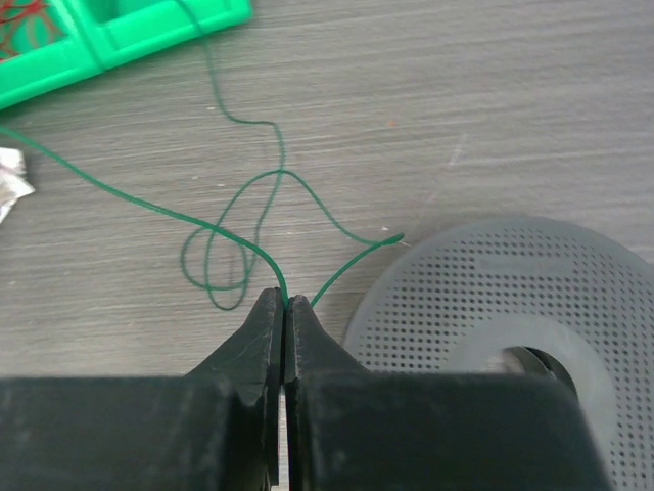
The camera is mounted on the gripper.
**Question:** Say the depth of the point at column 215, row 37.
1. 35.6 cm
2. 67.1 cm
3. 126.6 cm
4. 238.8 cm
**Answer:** 1

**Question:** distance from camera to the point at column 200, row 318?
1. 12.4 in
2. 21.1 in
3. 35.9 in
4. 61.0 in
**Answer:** 1

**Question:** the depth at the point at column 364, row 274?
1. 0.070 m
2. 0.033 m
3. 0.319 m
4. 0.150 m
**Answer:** 3

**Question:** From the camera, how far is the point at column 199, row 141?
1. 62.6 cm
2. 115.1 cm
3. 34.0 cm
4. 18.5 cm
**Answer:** 3

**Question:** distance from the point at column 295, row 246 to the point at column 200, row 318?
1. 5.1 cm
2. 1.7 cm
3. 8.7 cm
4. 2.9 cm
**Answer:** 3

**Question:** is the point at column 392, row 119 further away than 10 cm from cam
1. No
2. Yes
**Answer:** 2

